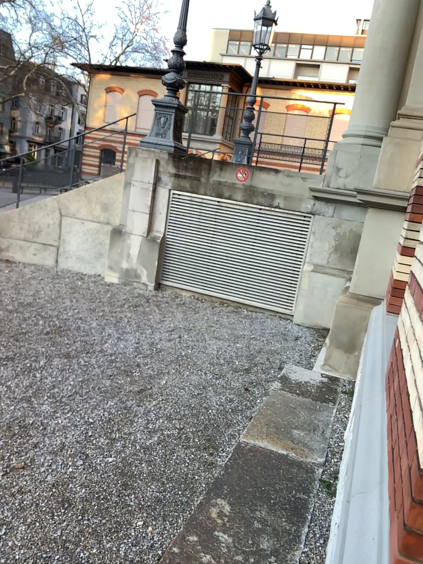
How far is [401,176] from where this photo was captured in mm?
4555

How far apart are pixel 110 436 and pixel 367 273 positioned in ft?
10.0

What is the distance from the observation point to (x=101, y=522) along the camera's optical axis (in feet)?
7.72

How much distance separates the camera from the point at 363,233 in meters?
4.88

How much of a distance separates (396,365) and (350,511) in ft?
2.97

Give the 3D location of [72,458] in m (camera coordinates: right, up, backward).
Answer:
(-0.83, -1.09, -2.82)

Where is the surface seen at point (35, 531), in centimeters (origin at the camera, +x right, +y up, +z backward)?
(-83, -121, -223)

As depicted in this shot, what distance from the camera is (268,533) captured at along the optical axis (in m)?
2.41

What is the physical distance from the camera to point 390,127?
4.66 meters

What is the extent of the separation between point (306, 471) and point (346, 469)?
132 centimetres

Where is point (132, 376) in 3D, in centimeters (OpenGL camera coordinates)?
(-70, -89, -417)

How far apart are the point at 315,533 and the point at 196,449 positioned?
3.14ft

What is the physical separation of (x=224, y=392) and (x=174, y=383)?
0.45m

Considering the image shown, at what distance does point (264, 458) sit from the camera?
10.2ft

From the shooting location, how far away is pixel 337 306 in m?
4.93

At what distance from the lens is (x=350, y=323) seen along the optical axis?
4863 mm

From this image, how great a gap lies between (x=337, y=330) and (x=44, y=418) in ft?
9.92

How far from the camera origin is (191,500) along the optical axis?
8.59 ft
